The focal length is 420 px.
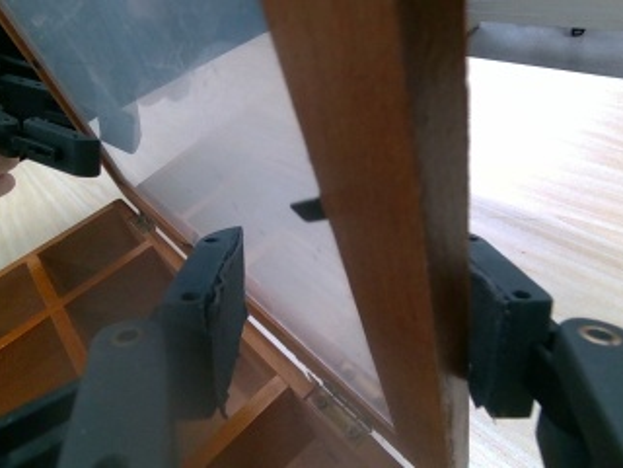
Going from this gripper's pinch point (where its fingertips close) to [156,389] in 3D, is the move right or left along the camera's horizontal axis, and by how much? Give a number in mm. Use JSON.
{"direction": "left", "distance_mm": 26}

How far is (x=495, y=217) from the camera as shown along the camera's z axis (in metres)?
0.269

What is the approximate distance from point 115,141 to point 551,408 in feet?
0.669

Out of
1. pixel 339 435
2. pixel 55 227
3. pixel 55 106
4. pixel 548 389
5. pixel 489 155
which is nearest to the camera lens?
pixel 548 389

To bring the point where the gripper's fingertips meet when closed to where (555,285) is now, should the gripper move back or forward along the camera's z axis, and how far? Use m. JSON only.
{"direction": "forward", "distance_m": 0.112}

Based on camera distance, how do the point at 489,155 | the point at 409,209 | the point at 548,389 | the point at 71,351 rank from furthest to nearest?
1. the point at 489,155
2. the point at 71,351
3. the point at 548,389
4. the point at 409,209

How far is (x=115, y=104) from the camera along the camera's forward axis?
0.163 metres

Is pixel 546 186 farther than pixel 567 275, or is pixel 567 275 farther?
pixel 546 186

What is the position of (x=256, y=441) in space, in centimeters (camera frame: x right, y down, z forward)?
(-2.2, 8.1, 16.3)

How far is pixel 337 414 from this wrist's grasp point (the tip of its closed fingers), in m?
0.068

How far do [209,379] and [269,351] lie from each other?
0.105 metres

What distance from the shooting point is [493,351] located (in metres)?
0.078

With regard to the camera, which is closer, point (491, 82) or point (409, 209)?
point (409, 209)

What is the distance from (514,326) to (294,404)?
115 mm

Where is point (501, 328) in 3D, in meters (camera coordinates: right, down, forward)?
(0.033, 0.017, 0.075)

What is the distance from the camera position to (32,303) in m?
0.263

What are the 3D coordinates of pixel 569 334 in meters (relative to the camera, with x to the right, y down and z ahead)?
(0.041, 0.016, 0.069)

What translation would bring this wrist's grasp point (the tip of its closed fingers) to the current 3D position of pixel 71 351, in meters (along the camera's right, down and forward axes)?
(-0.120, 0.047, 0.083)

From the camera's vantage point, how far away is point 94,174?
23.2 centimetres

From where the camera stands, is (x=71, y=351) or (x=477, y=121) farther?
(x=477, y=121)

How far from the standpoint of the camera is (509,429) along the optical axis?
180 millimetres

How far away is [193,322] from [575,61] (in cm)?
219.9

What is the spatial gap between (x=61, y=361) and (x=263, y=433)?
5.07 inches

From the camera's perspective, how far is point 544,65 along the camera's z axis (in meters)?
1.852

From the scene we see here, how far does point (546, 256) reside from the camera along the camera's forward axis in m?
0.240

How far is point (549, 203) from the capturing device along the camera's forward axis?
26.8 cm

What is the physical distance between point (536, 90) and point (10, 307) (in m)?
0.429
